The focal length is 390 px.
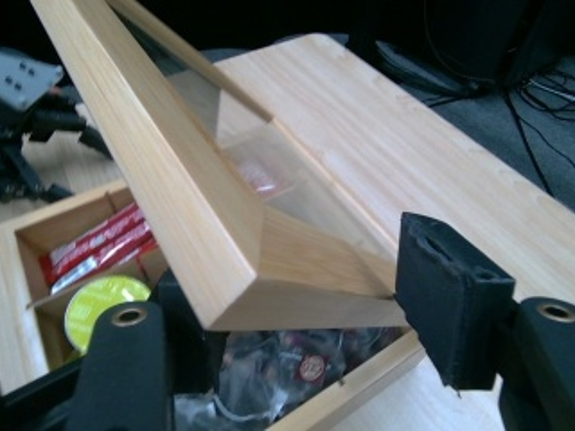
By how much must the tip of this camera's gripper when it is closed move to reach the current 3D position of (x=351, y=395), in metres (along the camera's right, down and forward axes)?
(0.028, 0.093, 0.103)

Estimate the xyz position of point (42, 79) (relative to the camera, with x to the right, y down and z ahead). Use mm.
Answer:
(-208, -115, 326)

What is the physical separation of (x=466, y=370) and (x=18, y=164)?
382mm

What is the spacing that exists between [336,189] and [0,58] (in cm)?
28.8

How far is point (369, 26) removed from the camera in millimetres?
1487

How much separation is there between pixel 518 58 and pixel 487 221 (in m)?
1.423

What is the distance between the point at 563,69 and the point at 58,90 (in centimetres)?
212.4

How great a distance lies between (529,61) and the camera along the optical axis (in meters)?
1.554

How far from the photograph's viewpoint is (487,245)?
0.374 meters

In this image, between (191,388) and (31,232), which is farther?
(31,232)

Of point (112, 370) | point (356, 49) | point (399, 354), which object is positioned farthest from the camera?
point (356, 49)

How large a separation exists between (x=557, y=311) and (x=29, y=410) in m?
0.089

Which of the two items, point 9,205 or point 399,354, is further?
point 9,205

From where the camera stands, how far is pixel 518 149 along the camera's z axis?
1454 mm

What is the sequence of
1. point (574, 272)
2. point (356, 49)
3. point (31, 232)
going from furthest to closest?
1. point (356, 49)
2. point (574, 272)
3. point (31, 232)

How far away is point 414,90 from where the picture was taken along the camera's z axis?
5.377 feet

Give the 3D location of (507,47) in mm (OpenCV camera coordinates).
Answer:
(817, -624, 1448)

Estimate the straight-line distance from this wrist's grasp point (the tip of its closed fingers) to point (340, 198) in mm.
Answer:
191

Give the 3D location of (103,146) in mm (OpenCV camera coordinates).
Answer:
(-196, -74, 412)

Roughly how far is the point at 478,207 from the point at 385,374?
24.8 centimetres

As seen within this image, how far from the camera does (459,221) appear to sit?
39.1 centimetres

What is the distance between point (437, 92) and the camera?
1624 millimetres

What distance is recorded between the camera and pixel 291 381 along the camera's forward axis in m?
0.227

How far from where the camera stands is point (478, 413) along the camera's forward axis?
281mm

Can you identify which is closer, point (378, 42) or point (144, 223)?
point (144, 223)

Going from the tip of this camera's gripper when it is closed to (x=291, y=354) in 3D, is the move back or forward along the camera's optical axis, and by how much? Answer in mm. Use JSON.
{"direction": "forward", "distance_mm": 126}

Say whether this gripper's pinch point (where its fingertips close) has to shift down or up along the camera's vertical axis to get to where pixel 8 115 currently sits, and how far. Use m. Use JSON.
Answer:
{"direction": "up", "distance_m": 0.091}
